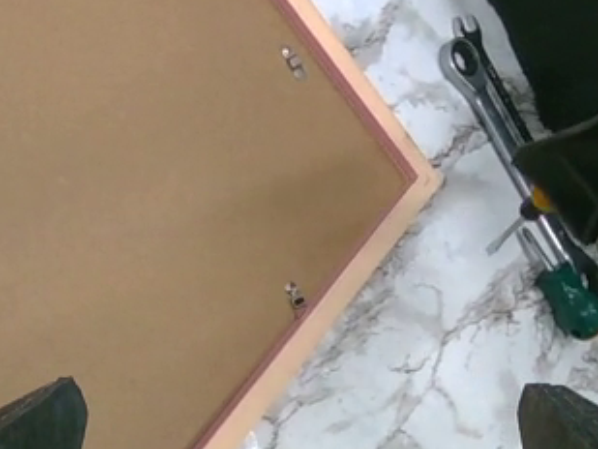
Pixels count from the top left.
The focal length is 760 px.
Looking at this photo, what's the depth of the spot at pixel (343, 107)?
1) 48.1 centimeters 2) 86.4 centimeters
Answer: 1
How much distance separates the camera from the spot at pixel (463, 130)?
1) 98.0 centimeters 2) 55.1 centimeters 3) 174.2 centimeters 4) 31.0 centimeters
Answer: 2
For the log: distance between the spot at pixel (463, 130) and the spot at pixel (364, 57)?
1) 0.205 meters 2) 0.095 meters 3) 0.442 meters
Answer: 2
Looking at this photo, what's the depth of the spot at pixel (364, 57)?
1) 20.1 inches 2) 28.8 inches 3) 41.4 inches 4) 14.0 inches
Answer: 1
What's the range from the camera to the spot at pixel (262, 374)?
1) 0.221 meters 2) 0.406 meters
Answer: 2
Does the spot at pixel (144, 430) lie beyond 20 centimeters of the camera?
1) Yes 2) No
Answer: 1
